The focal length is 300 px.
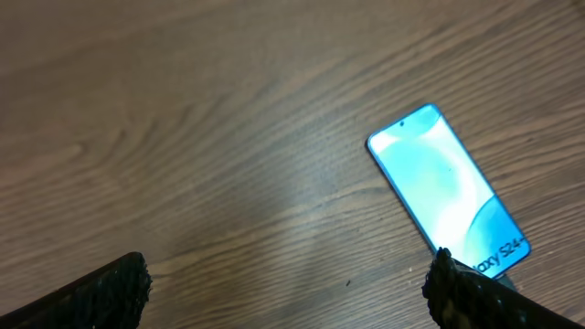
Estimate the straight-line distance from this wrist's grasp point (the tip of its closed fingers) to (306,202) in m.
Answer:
0.164

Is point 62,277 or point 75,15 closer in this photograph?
point 62,277

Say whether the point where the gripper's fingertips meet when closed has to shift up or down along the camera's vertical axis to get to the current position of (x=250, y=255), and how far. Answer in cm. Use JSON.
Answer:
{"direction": "down", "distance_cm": 4.2}

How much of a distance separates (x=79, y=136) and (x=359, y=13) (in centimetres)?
28.5

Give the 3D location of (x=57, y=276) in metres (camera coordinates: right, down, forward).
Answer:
(-0.194, 0.091, 0.242)

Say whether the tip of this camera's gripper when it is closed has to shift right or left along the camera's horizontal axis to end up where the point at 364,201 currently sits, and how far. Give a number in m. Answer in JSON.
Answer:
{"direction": "right", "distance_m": 0.063}

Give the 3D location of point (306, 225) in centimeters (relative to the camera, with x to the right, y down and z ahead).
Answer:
(1.2, 5.1, 25.6)

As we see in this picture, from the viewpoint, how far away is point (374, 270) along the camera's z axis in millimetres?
252

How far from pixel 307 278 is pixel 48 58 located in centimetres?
30.8

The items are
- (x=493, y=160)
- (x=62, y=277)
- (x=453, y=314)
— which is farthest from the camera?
(x=493, y=160)

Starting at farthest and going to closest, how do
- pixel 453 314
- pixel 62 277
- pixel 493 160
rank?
pixel 493 160 → pixel 62 277 → pixel 453 314

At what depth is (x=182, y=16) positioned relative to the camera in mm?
284

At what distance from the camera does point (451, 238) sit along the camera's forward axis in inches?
9.88

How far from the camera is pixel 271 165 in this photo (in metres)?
0.263

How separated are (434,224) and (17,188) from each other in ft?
1.173

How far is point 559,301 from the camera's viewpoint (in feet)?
0.835

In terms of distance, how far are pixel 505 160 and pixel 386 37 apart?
162 mm

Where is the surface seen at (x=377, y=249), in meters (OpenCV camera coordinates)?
(0.073, 0.073, 0.255)

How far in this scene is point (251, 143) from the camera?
265 mm

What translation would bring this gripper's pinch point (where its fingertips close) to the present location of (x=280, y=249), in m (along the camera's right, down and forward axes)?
(-0.010, 0.038, 0.157)

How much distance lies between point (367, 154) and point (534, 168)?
157mm

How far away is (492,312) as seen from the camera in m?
0.069

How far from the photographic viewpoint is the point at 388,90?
279 mm

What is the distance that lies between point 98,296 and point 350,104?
243 millimetres

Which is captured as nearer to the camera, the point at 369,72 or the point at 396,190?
the point at 396,190

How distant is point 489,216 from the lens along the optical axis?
25.4 centimetres
